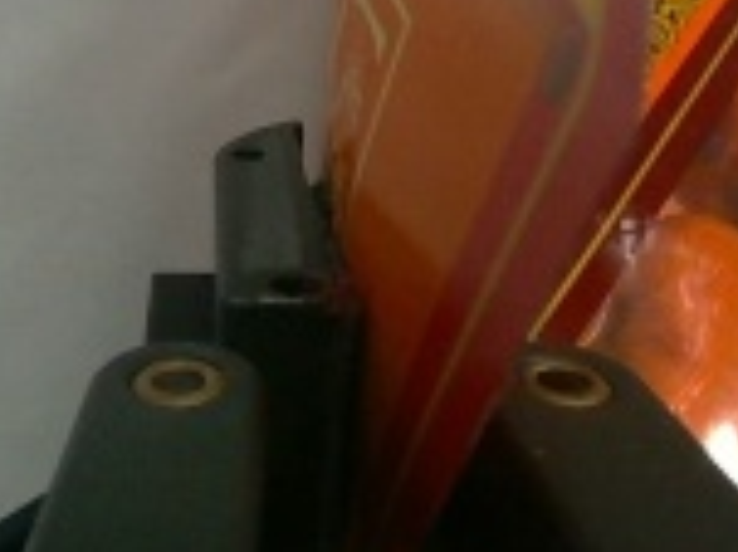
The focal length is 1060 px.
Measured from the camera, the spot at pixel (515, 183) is 6.4cm away.
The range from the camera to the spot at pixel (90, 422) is 6.8cm.
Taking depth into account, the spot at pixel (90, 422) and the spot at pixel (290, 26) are 8.0cm apart.
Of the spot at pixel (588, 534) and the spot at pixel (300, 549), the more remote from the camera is the spot at pixel (300, 549).
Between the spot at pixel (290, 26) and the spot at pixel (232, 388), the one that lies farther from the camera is the spot at pixel (290, 26).
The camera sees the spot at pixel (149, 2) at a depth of 12.7cm.
